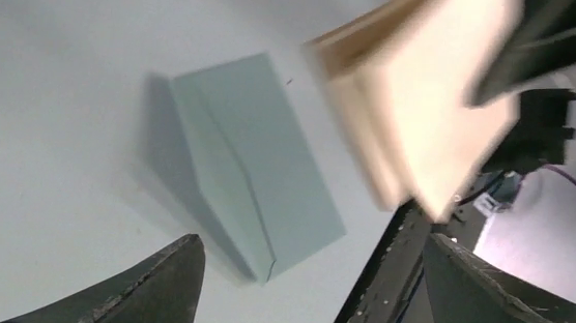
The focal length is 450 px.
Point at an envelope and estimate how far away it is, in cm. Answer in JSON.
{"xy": [253, 178], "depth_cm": 45.8}
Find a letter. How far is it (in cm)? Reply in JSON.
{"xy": [424, 95], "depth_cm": 19.1}
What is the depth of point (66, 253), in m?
0.366
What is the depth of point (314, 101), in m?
0.509
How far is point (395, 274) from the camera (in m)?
0.528
